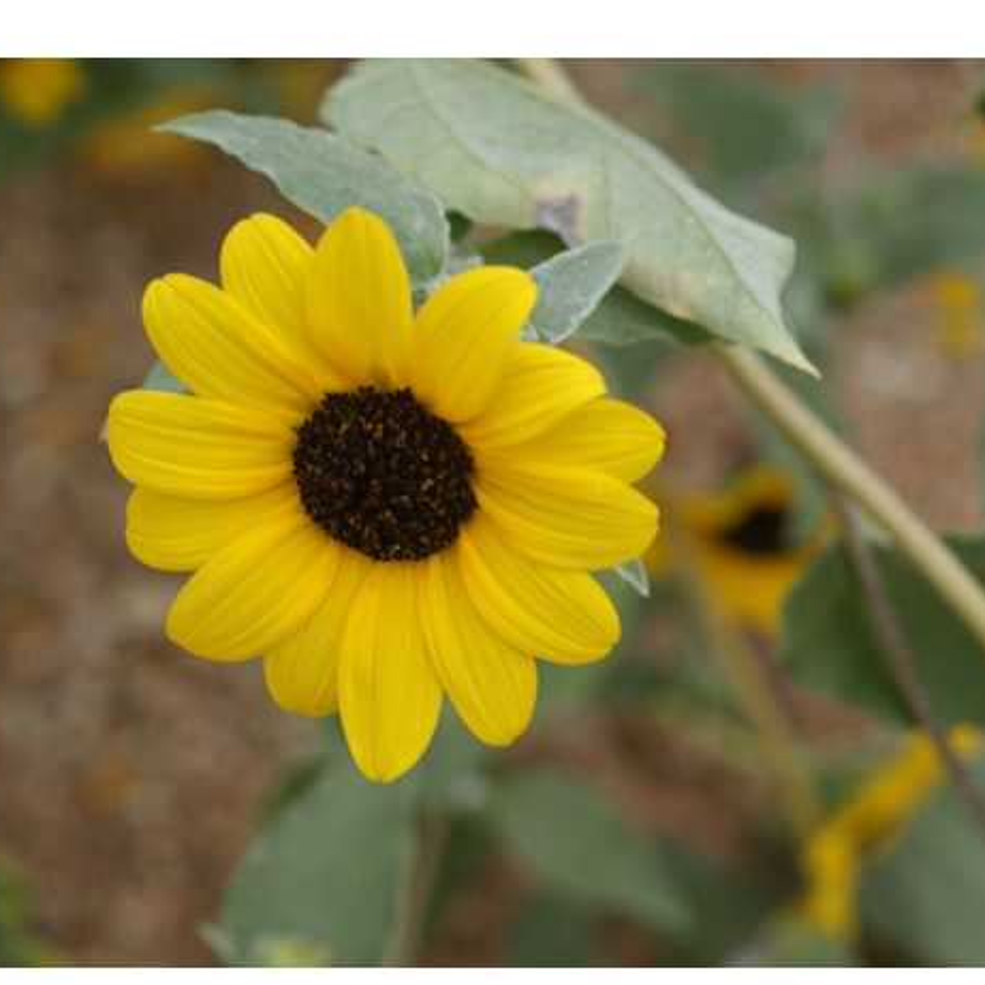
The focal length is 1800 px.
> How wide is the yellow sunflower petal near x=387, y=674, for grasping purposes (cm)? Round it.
Roughly 1 cm.
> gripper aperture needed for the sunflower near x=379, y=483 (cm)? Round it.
About 7 cm, judging by the image.
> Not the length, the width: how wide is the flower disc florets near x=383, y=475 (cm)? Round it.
It measures about 2 cm.
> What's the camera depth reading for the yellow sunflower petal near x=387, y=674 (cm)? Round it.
It's about 21 cm away.
